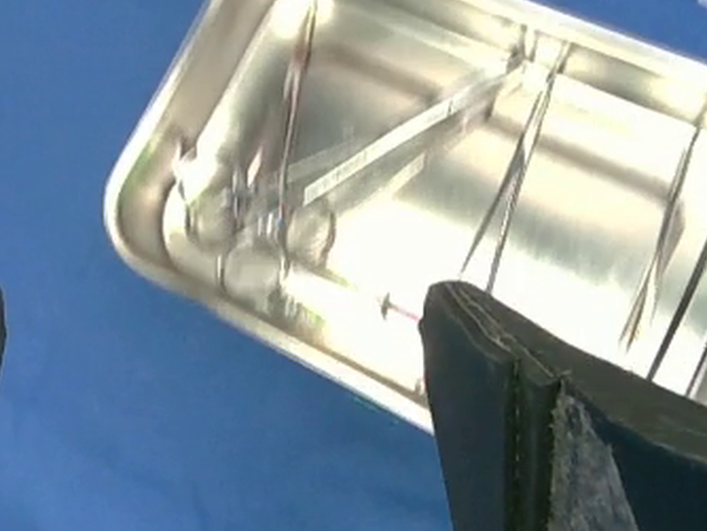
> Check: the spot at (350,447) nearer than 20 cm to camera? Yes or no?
no
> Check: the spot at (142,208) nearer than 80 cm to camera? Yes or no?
yes
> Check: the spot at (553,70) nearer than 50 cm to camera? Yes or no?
yes
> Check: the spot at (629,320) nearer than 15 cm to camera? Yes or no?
no
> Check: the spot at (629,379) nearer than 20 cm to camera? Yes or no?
yes
